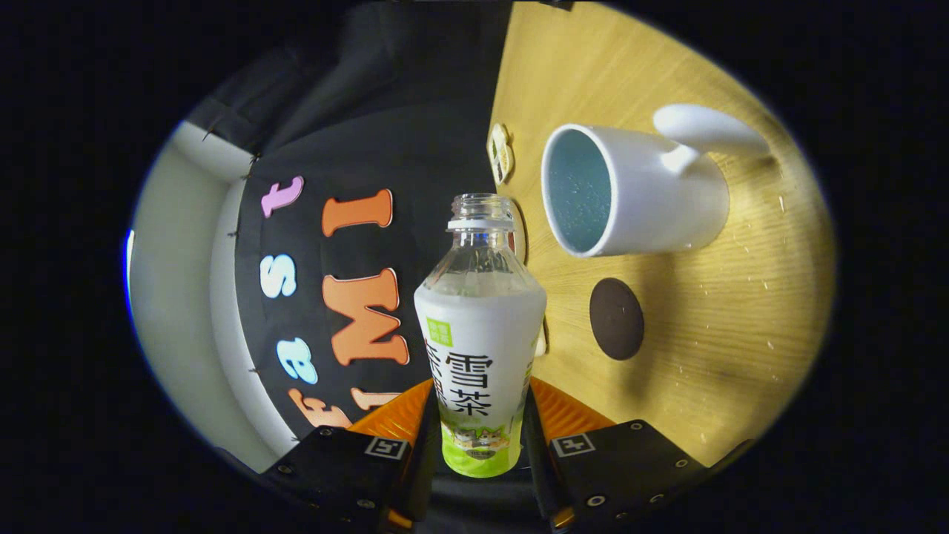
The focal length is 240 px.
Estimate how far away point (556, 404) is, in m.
0.10
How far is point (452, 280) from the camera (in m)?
0.09
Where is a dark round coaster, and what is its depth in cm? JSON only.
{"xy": [614, 305], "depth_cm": 21.5}
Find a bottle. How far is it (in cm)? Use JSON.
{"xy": [479, 295], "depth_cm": 8.7}
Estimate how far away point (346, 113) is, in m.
0.79
